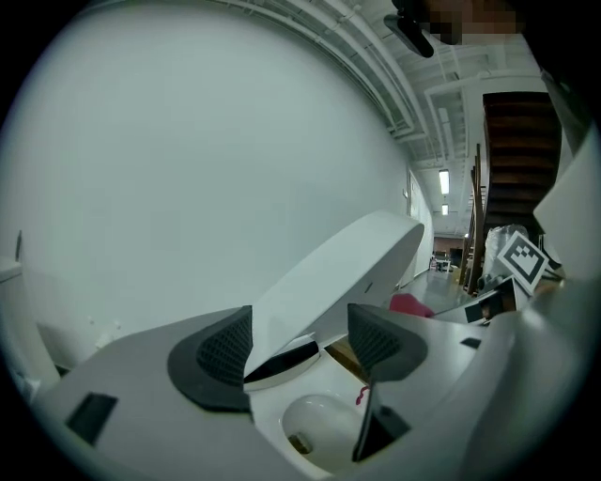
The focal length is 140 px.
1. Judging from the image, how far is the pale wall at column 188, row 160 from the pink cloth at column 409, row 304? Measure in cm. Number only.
72.8
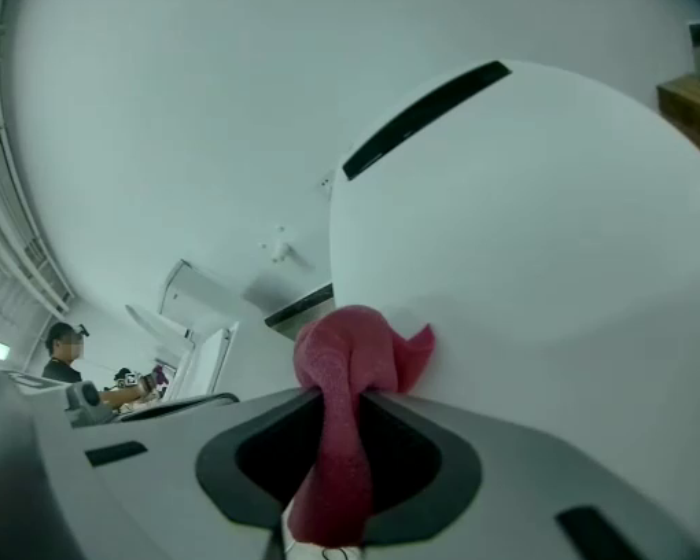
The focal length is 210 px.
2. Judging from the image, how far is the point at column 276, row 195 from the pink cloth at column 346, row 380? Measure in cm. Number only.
73.5
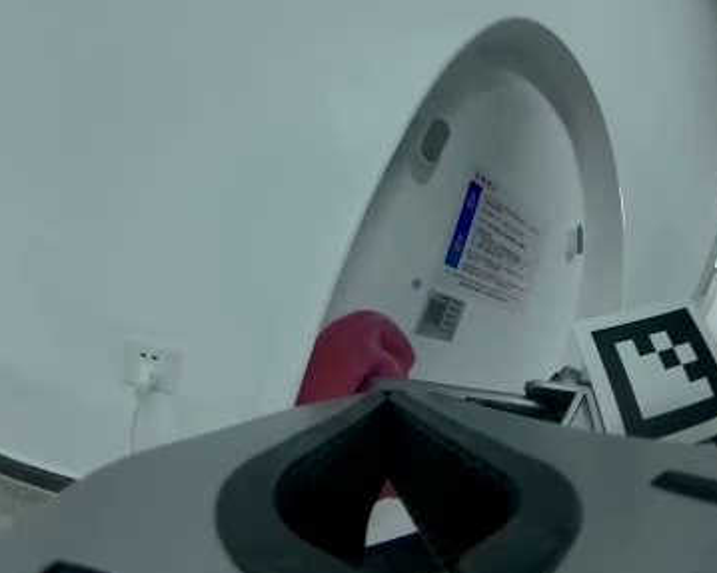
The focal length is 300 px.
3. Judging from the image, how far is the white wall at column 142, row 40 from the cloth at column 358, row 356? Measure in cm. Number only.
40.1
